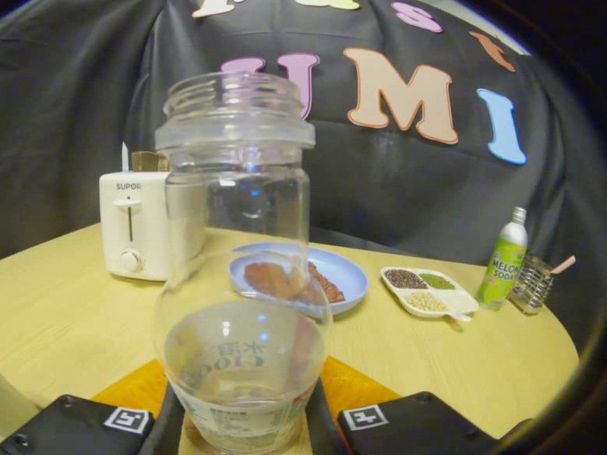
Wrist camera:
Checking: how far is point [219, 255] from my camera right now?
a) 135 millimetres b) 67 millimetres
b)
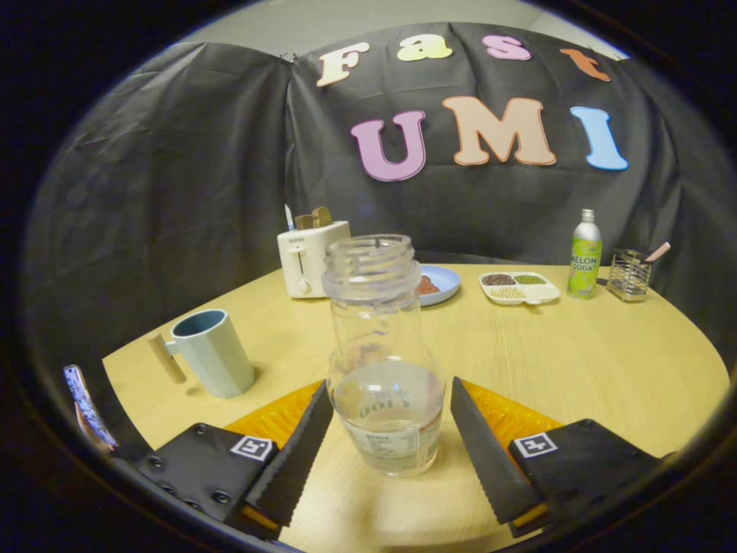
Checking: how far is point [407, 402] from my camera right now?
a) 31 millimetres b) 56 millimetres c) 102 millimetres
c)
